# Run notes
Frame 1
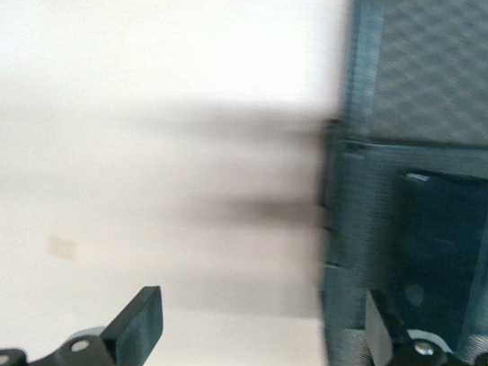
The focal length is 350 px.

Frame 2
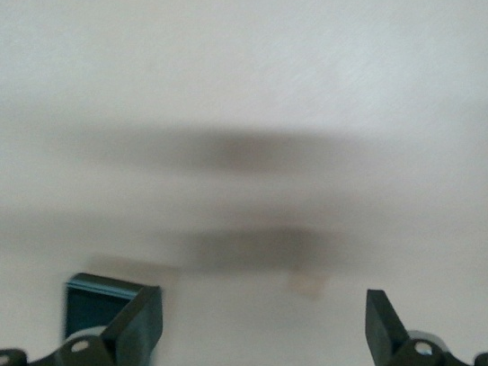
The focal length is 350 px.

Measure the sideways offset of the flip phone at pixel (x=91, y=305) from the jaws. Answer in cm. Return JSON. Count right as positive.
{"right_cm": -14}
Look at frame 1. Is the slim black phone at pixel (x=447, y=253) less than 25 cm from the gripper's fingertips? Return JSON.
{"answer": true}
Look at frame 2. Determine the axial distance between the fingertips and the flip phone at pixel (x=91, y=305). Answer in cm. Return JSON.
{"answer_cm": 10}
